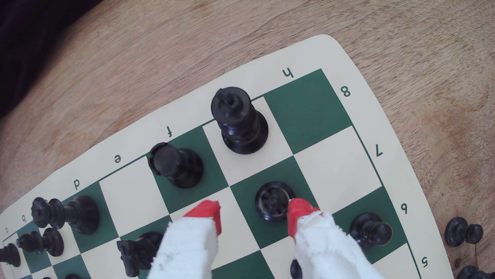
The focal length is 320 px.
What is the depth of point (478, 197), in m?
0.16
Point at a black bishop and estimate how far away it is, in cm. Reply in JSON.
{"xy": [274, 201], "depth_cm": 14.7}
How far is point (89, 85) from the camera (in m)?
0.19
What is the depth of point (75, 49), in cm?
19.4
